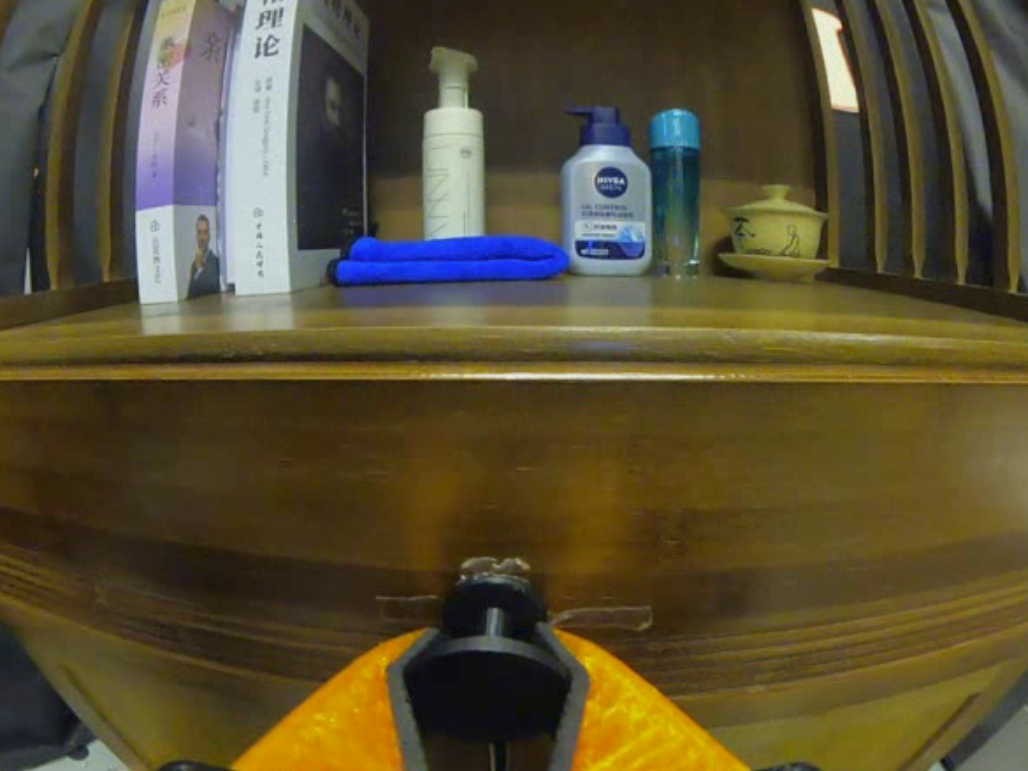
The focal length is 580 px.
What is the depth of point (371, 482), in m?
0.153
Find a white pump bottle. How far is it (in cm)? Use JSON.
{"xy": [452, 148], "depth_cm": 35.2}
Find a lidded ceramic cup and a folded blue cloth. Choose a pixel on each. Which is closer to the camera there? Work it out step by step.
Lidded ceramic cup: pixel (777, 232), depth ~ 36.2 cm
Folded blue cloth: pixel (448, 260), depth ~ 32.4 cm
Comparison: 32.4 < 36.2
Closer: folded blue cloth
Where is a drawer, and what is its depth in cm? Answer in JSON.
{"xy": [768, 580], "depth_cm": 15.5}
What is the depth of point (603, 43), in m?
0.401
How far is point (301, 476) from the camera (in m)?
0.153
